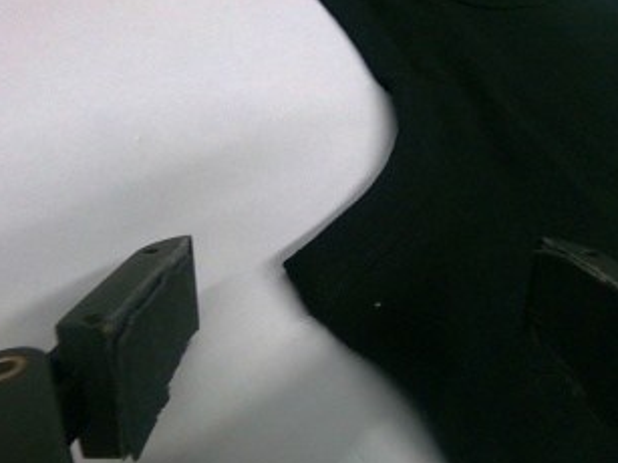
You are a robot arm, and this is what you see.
What depth does the camera see the black cloth at column 550, row 123 at? Use centimeters. Round it. Say it as you would aloud.
Eighteen centimetres.
What depth does the camera see the white board at column 101, row 113 at? Use centimeters. Round it. Say it as you would aloud.
Thirteen centimetres.
What depth does the camera see the spot at column 427, row 29 at? Use centimeters. Round it. Say it as you would aloud.
Eighteen centimetres.
What depth does the camera see the spot at column 427, row 359 at? Use centimeters. Round it. Say it as you would aloud.
Eleven centimetres.
